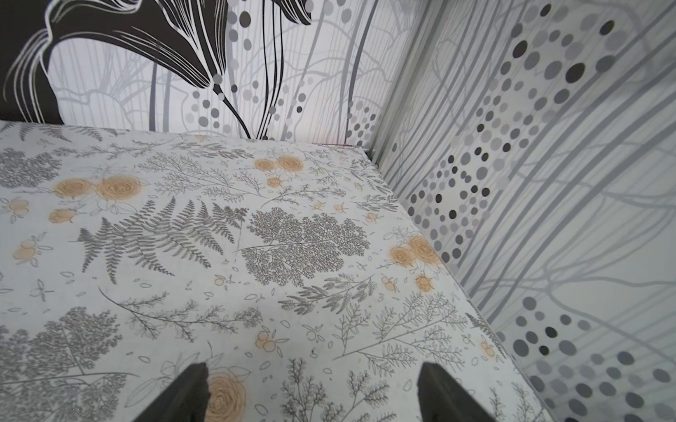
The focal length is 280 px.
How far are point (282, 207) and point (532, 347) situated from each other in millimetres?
319

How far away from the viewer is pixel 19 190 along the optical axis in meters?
0.236

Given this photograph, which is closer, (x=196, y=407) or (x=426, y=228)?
(x=196, y=407)

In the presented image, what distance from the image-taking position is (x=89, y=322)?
0.604 feet

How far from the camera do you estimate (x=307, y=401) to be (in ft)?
0.643

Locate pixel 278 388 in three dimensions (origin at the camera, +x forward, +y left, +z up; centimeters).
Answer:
(19.5, 4.4, -12.1)

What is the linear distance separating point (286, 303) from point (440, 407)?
0.182 m

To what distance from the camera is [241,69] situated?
370mm

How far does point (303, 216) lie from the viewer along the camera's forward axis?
13.18 inches

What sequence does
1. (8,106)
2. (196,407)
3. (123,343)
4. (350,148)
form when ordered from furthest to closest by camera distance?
(350,148)
(8,106)
(123,343)
(196,407)

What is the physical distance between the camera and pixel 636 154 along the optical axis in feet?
0.841

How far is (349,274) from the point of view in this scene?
292mm

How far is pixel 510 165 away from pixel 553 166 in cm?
4.3

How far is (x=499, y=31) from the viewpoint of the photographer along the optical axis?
1.159 ft

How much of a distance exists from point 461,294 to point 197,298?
10.82 inches

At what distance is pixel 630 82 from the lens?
258mm

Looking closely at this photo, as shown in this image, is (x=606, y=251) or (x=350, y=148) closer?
(x=606, y=251)

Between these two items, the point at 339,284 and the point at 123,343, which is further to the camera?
the point at 339,284

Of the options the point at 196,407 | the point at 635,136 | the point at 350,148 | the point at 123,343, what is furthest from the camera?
the point at 350,148

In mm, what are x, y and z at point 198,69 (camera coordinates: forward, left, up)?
(348, 181, 170)

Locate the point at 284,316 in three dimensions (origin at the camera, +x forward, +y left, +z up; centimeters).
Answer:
(23.6, 4.7, -8.6)

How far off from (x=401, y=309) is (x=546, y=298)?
6.41 inches

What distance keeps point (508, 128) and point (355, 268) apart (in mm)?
236
